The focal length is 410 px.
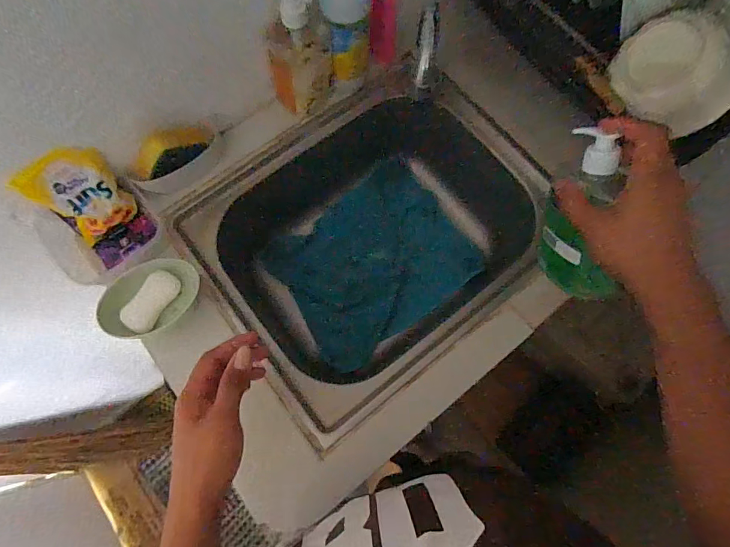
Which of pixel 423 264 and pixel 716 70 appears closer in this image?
pixel 716 70

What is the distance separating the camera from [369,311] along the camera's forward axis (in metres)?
0.750

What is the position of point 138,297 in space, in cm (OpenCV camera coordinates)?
(-28.0, 3.0, 50.7)

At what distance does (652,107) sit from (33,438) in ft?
4.285

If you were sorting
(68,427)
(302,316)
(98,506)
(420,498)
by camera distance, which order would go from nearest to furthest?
(420,498) < (302,316) < (68,427) < (98,506)

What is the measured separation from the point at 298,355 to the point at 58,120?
0.453 metres

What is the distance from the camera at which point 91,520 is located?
120.4 cm

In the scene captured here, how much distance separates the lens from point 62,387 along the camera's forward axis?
3.211ft

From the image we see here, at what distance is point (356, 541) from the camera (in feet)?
1.032

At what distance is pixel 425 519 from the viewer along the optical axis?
1.014 feet

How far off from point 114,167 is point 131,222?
0.078m

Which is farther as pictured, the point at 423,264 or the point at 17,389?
the point at 17,389

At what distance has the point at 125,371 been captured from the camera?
3.762 ft

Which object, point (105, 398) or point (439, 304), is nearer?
point (439, 304)

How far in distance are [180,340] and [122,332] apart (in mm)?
66

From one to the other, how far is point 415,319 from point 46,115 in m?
0.592

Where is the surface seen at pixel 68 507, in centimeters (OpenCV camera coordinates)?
(-83.3, 65.8, 114.7)

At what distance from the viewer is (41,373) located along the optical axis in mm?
921

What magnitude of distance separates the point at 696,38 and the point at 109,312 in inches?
28.41

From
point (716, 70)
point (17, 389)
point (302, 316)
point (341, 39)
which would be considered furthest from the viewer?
point (17, 389)

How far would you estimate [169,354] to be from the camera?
1.694 feet

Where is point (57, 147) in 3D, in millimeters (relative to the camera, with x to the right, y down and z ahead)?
(-353, -145, 470)

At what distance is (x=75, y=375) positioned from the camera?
1.007m
